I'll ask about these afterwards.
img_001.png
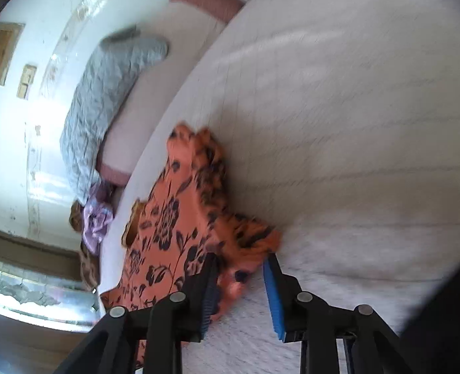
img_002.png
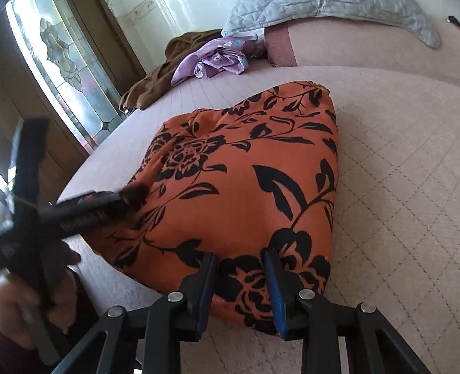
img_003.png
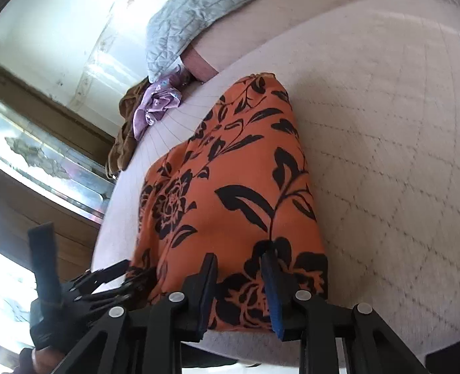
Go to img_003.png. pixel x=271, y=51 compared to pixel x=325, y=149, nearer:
Pixel x=325, y=149.
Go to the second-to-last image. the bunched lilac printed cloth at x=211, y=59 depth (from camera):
50 centimetres.
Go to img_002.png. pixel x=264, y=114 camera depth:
21 centimetres.
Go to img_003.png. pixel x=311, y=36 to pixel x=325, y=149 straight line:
31 centimetres.
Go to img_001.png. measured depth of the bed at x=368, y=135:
11 centimetres.
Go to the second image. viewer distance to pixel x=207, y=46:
49 centimetres.
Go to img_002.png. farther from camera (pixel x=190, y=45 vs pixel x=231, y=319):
Pixel x=190, y=45.
